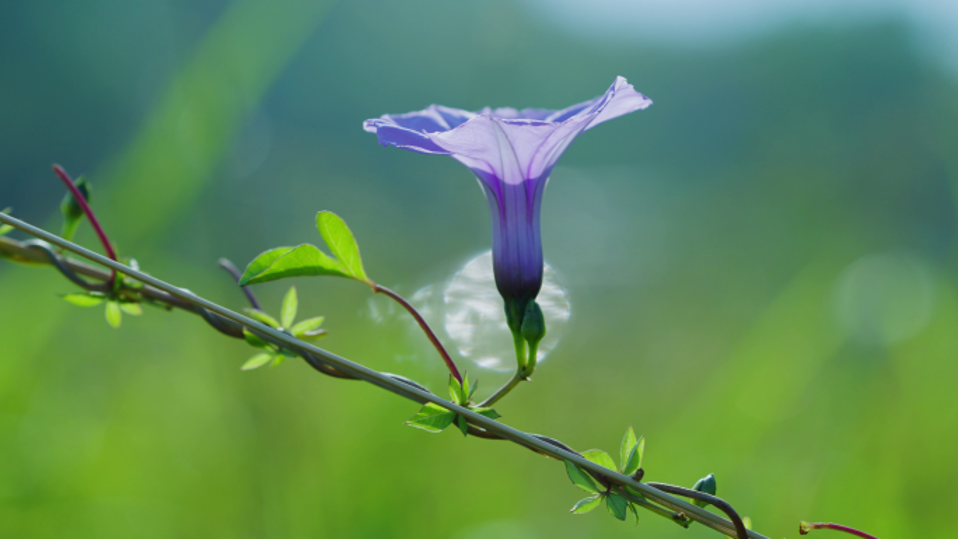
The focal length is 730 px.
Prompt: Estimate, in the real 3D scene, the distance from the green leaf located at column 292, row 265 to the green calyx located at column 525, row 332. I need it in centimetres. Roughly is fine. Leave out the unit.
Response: 5

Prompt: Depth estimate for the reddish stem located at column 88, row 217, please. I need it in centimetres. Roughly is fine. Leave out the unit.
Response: 16

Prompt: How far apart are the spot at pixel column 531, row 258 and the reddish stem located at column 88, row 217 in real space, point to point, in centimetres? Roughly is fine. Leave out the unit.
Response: 10

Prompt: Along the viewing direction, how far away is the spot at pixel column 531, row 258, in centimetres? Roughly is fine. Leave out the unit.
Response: 15

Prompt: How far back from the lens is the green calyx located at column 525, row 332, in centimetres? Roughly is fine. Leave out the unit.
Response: 15

